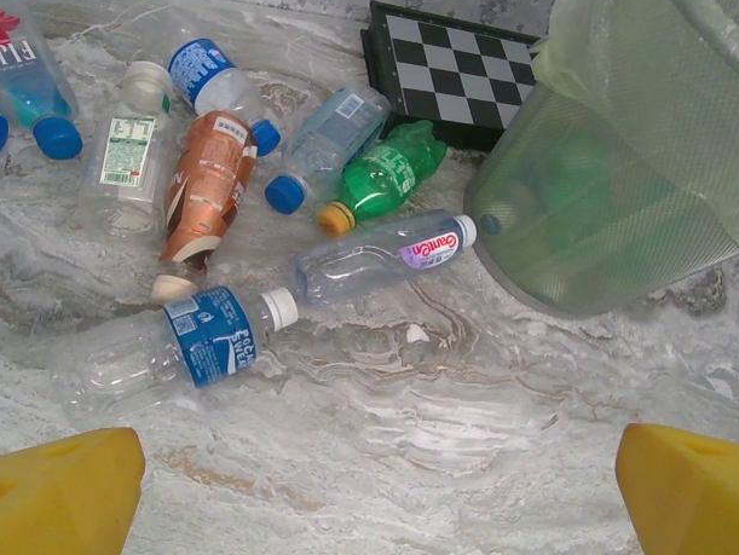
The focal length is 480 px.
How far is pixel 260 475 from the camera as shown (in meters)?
0.344

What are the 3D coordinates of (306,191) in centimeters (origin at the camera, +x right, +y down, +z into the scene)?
(-5.7, -7.7, 42.8)

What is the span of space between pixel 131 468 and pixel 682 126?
1.046 ft

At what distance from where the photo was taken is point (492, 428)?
0.416 meters

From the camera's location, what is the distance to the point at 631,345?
1.662 feet

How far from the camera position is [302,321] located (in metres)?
0.407

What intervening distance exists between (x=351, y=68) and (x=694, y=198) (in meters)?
0.403

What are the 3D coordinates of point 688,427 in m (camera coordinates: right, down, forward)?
(0.327, 0.154, 0.480)

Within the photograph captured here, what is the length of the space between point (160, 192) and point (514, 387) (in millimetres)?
348

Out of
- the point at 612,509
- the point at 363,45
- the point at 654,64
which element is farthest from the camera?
the point at 363,45

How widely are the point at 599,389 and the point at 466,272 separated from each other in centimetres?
17.5

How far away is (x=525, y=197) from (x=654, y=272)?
0.123 meters

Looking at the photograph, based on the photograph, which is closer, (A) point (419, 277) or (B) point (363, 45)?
(A) point (419, 277)

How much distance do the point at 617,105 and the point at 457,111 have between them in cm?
24.5

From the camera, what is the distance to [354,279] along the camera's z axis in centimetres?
39.1

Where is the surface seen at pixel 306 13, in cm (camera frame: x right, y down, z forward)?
(-7.8, -32.8, 58.5)

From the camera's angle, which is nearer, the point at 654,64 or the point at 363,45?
the point at 654,64

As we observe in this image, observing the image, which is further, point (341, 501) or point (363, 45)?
point (363, 45)

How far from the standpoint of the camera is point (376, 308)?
17.04 inches

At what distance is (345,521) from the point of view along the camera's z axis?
34.8 cm

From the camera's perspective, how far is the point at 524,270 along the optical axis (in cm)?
45.5

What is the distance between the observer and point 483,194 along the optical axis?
0.472 meters

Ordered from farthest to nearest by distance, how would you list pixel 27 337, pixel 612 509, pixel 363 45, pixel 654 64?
pixel 363 45, pixel 612 509, pixel 27 337, pixel 654 64
